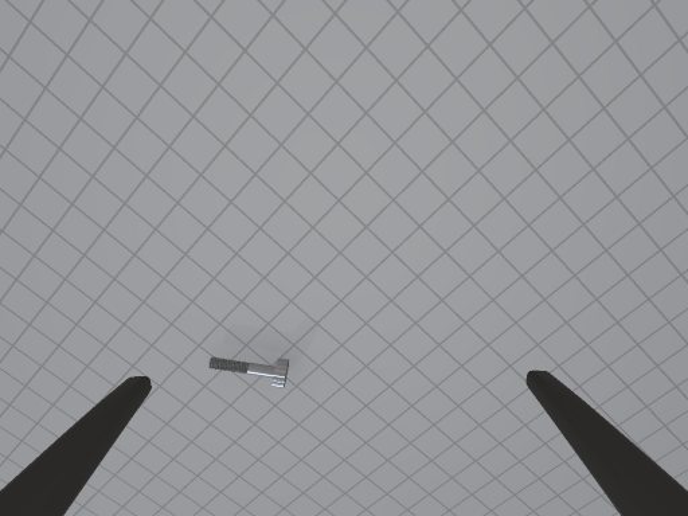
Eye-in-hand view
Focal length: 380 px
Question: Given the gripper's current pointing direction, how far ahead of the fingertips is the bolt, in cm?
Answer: 5

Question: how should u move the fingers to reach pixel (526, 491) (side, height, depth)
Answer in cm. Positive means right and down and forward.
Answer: (9, 10, 5)

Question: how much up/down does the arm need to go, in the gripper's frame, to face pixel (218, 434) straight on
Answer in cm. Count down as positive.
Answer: 7

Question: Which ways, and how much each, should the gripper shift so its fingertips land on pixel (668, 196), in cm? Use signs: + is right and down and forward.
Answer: (12, -4, 5)

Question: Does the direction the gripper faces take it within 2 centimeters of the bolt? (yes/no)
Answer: No

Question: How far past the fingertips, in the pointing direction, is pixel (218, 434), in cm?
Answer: 6

